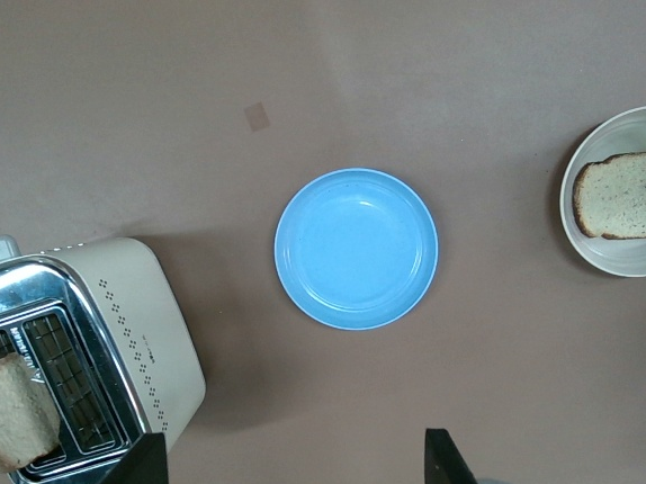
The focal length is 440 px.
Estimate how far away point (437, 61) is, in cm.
51.0
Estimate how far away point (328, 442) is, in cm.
60.5
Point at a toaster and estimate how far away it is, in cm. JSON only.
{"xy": [89, 312], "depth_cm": 39.1}
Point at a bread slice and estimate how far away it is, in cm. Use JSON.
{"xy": [629, 194], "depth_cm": 51.2}
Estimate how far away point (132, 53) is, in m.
0.519
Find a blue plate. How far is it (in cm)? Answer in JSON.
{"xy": [357, 241], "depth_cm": 54.4}
